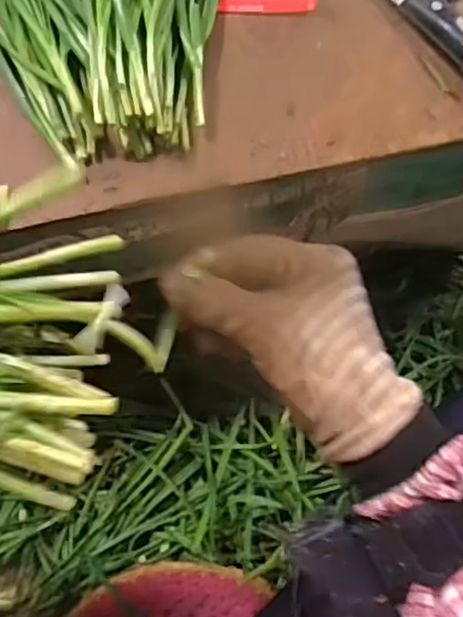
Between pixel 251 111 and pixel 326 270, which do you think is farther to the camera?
pixel 251 111

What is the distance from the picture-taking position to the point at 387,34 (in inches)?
18.57

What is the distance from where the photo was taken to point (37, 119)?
438mm

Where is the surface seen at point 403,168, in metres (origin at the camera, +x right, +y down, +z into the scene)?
(0.143, -0.115, 0.555)

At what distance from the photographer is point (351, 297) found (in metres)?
0.316

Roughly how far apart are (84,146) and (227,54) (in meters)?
0.126

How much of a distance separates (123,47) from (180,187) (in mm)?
94

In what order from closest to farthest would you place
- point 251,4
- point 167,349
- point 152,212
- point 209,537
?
point 167,349, point 251,4, point 152,212, point 209,537

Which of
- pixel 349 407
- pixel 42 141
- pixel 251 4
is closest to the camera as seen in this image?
pixel 349 407

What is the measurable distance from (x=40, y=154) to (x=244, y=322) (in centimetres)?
21.1

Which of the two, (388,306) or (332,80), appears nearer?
(332,80)

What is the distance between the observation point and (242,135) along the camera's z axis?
1.486 feet

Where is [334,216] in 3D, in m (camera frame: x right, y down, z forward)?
(0.091, -0.082, 0.593)

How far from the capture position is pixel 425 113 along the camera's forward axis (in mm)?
457

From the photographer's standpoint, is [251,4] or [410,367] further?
[410,367]

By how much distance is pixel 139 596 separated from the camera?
50.6 cm

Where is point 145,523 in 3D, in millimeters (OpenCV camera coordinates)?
(-86, 216, 638)

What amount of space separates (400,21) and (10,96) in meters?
0.277

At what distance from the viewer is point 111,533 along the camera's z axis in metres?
0.644

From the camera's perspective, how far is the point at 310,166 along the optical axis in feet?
1.466

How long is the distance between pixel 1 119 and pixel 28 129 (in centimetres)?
2.3

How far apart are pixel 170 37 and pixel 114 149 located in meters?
0.084

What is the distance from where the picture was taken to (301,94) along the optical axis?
465 millimetres
